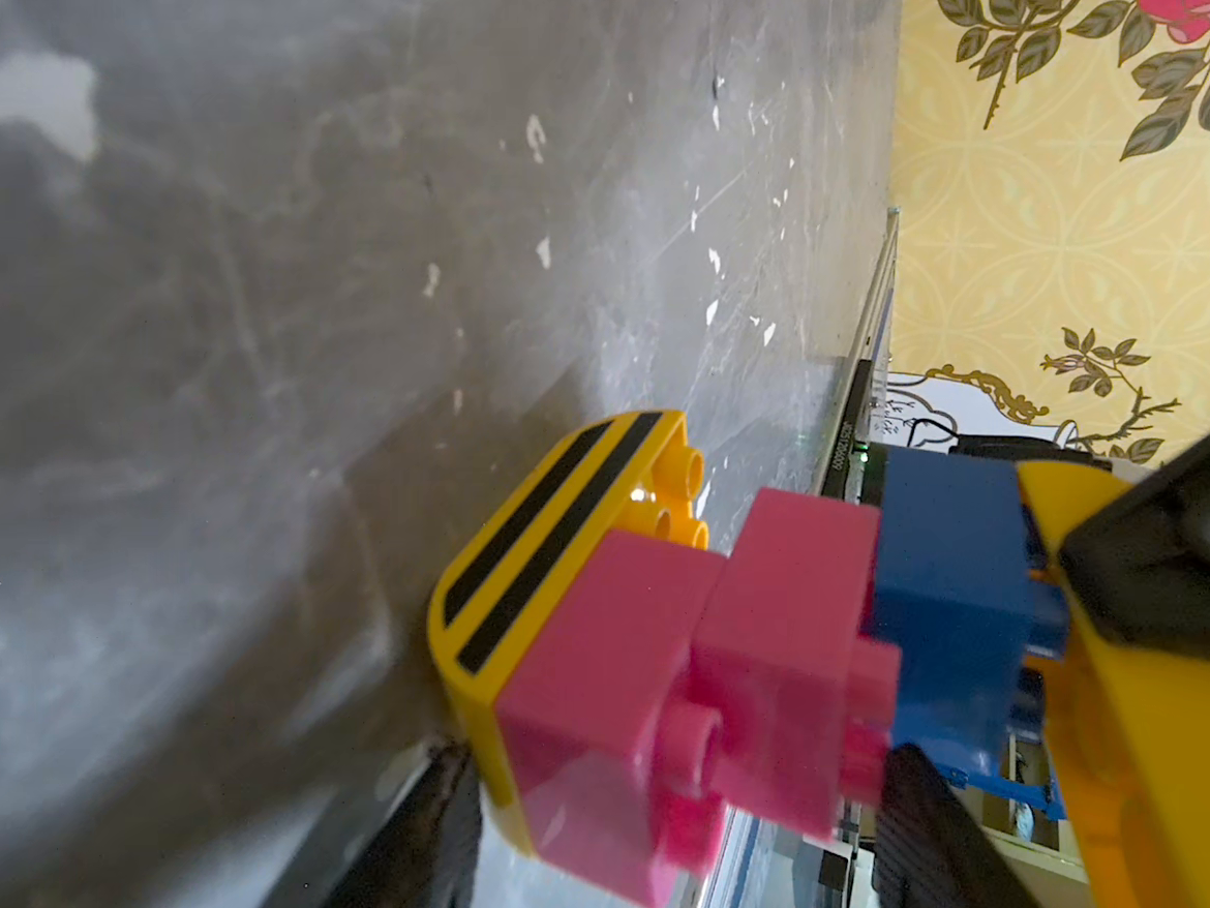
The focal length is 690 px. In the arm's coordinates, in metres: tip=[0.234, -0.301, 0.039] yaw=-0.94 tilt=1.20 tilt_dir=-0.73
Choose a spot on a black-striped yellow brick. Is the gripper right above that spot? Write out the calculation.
Black-striped yellow brick: pixel (521, 567)
Spot straight below the gripper: (660, 784)
Offset right in the image ≈ 0.000 m
Offset up in the image ≈ 0.026 m
Image right, in the arm's axes = (cos(yaw), sin(yaw)) = (cos(-0.94), sin(-0.94)) = (0.590, -0.808)
Image up, in the arm's axes = (-sin(yaw), cos(yaw)) = (0.808, 0.590)
Move = offset right × image right + offset up × image up = 0.000 × (0.590, -0.808) + 0.026 × (0.808, 0.590) = (0.021, 0.015) m
New position = tip + move = (0.234, -0.301) + (0.021, 0.015) = (0.255, -0.286) m
Distance to move = √(0.021² + 0.015²) = 0.026 m
Lined up (within 0.02 m)? 0.026 ≥ 0.02, so no
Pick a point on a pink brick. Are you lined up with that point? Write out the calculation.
Pink brick: pixel (598, 705)
Spot straight below the gripper: (660, 784)
Offset right in the image ≈ -0.012 m
Offset up in the image ≈ 0.020 m
Image right, in the arm's axes = (cos(yaw), sin(yaw)) = (cos(-0.94), sin(-0.94)) = (0.590, -0.808)
Image up, in the arm's axes = (-sin(yaw), cos(yaw)) = (0.808, 0.590)
Move = offset right × image right + offset up × image up = -0.012 × (0.590, -0.808) + 0.020 × (0.808, 0.590) = (0.009, 0.021) m
New position = tip + move = (0.234, -0.301) + (0.009, 0.021) = (0.243, -0.280) m
Distance to move = √(0.009² + 0.021²) = 0.023 m
Lined up (within 0.02 m)? 0.023 ≥ 0.02, so no
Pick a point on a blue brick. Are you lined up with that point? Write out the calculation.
Blue brick: pixel (944, 584)
Spot straight below the gripper: (660, 784)
Offset right in the image ≈ 0.016 m
Offset up in the image ≈ 0.027 m
Image right, in the arm's axes = (cos(yaw), sin(yaw)) = (cos(-0.94), sin(-0.94)) = (0.590, -0.808)
Image up, in the arm's axes = (-sin(yaw), cos(yaw)) = (0.808, 0.590)
Move = offset right × image right + offset up × image up = 0.016 × (0.590, -0.808) + 0.027 × (0.808, 0.590) = (0.031, 0.003) m
New position = tip + move = (0.234, -0.301) + (0.031, 0.003) = (0.265, -0.298) m
Distance to move = √(0.031² + 0.003²) = 0.031 m
Lined up (within 0.02 m)? 0.031 ≥ 0.02, so no
